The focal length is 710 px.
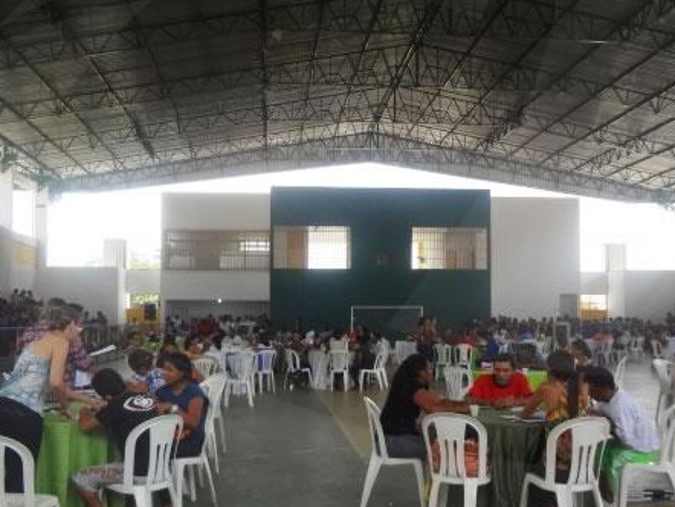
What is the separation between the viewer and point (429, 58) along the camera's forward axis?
694 inches

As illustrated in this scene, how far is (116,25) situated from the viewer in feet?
40.1

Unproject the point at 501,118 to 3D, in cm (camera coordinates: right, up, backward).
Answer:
(466, 383, -2056)

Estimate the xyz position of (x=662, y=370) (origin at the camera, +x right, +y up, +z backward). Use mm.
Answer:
(3320, -1200, -7344)

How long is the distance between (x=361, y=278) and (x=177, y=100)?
6203 millimetres

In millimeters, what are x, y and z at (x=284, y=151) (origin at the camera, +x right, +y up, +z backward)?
(-1886, 3614, -25474)

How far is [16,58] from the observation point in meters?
12.9

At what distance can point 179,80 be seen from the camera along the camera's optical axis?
15709mm

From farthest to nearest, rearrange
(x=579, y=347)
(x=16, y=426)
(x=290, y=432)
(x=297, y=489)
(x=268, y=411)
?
(x=268, y=411) > (x=290, y=432) > (x=579, y=347) > (x=297, y=489) > (x=16, y=426)

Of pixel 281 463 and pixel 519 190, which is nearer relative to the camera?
pixel 281 463

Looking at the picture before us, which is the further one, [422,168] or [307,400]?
[422,168]

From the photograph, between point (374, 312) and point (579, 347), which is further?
point (374, 312)

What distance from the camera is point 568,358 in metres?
4.23

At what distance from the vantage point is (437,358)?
1311 cm

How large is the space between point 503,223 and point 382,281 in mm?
8482

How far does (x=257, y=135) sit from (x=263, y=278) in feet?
16.8

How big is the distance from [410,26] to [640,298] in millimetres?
15681

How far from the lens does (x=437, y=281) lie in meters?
17.6

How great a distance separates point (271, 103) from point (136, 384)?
1549cm

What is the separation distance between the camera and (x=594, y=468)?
3.83 metres

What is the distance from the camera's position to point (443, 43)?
642 inches

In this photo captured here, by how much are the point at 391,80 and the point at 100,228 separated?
1287cm

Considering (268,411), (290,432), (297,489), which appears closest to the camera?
(297,489)
